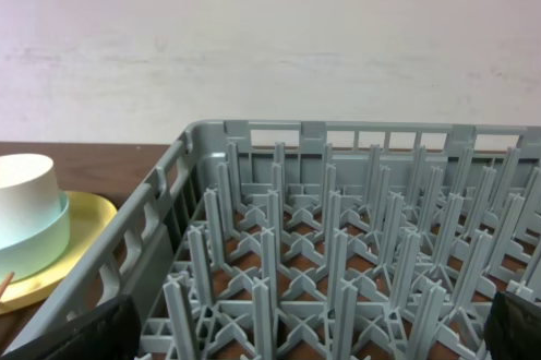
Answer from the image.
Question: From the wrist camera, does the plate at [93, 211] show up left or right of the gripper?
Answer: left

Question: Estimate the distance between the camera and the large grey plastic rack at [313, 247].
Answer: 35.4 centimeters

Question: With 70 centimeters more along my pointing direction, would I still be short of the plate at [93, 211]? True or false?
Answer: false

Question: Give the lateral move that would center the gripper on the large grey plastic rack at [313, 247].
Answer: right: 0.5 centimeters

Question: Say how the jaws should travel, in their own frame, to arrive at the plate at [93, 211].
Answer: left: 25.5 centimeters, down: 12.0 centimeters and forward: 29.8 centimeters

